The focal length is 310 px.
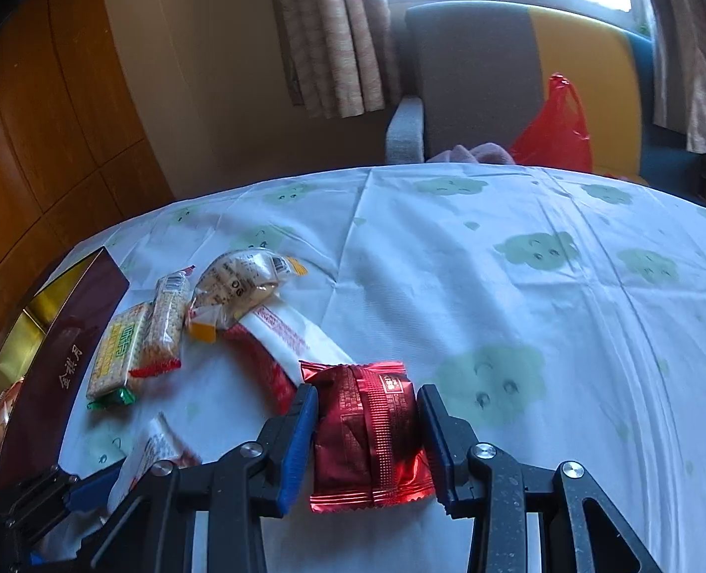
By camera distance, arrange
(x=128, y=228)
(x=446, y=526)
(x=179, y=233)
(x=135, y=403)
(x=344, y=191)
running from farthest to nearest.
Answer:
1. (x=128, y=228)
2. (x=179, y=233)
3. (x=344, y=191)
4. (x=135, y=403)
5. (x=446, y=526)

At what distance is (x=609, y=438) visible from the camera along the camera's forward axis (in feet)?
0.289

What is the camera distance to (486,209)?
9.28 inches

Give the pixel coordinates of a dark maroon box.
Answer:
(70, 353)

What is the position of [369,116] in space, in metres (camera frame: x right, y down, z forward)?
(0.058, -0.674, 1.072)

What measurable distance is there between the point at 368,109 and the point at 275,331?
0.924 meters

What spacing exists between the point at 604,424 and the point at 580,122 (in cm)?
56.1

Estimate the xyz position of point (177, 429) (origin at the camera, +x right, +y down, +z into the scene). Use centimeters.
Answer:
(-10.1, 7.9, 13.9)

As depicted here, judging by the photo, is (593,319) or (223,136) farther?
(223,136)

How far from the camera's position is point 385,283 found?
0.632 ft

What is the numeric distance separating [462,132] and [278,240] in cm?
77.7

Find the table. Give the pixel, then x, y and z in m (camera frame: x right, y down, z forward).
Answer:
(567,288), at (0.134, -0.001, 0.157)

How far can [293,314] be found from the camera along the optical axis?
174mm

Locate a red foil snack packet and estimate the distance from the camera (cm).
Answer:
(368, 437), 9.4 cm

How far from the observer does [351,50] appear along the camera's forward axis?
2.338ft

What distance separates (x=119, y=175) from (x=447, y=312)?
175.1 cm

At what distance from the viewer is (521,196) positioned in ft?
0.798

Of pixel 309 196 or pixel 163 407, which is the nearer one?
pixel 163 407

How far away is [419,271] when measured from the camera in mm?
195

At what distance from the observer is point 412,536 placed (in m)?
0.085
